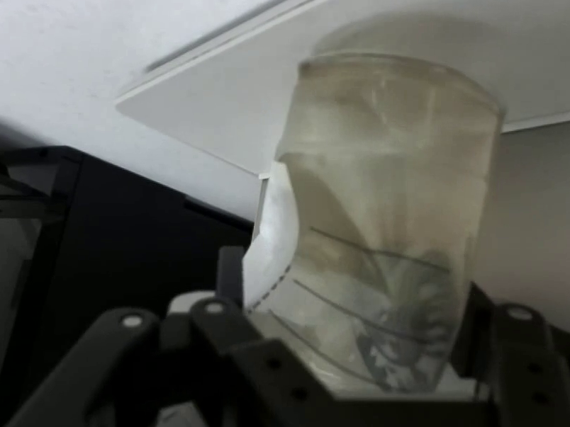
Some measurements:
Prompt: Depth to the point at x=364, y=10, please. Measure in millimeters. No need to be exact. Say it as you would aloud.
Response: One hundred fifty-four millimetres.

Prompt: Could you check if the cup at x=393, y=178 is closer to the camera than 300 millimetres? (Y/N)
Response: Y.

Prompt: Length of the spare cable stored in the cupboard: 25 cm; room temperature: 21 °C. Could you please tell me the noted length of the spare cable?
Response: 25 cm

Prompt: checking depth order, the point at x=95, y=382 or the point at x=437, y=45 nearer the camera?
Response: The point at x=95, y=382.

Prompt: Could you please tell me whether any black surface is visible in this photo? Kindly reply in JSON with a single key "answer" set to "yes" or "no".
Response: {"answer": "yes"}

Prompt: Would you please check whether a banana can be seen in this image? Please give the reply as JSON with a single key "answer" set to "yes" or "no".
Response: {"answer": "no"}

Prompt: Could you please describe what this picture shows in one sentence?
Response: A close-up view shows a translucent cup with dark lines and a printed design near the dark jaws of a gripper, with pale surfaces and a black object behind it.

